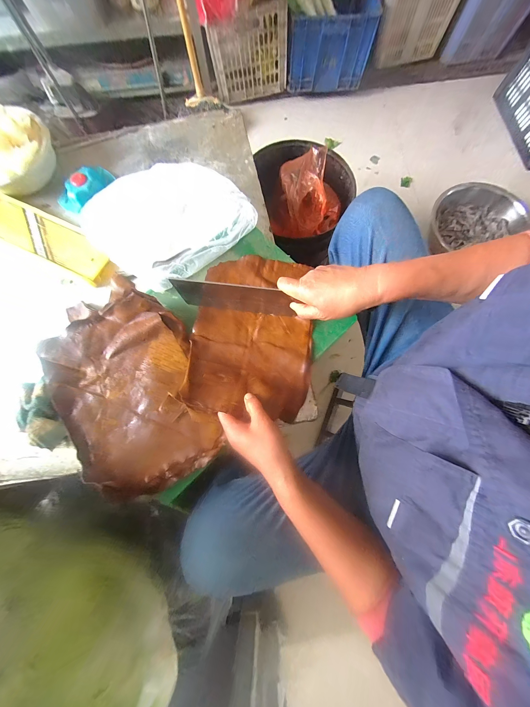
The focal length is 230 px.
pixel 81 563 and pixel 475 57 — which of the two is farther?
pixel 475 57

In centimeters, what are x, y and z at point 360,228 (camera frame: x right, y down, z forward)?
(17.5, -22.7, 42.6)

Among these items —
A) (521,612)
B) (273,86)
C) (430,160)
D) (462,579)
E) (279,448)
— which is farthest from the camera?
(430,160)

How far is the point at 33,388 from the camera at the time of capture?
405 millimetres

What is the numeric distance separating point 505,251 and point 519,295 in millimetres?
144

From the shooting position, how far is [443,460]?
190 mm

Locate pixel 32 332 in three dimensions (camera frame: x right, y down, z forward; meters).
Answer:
(-0.475, -0.044, 0.477)

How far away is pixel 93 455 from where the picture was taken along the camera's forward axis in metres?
0.37

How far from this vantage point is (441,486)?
186mm

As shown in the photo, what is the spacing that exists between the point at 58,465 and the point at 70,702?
0.934 feet

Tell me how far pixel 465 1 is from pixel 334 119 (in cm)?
64.9

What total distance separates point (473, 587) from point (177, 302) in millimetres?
495

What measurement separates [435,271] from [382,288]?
0.06 meters

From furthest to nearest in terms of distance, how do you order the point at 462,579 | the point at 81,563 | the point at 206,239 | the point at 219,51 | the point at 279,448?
the point at 219,51
the point at 206,239
the point at 81,563
the point at 279,448
the point at 462,579

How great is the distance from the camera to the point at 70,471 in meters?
0.40

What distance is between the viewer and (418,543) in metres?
0.18

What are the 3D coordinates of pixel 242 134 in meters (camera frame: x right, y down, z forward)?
(-0.055, -0.534, 0.570)

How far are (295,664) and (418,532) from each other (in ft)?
2.72

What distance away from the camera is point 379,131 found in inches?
45.25

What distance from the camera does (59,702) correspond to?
250 mm

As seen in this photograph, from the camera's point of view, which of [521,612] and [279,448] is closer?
[521,612]

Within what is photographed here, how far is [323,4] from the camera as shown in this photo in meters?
0.90

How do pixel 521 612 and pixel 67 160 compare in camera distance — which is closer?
pixel 521 612
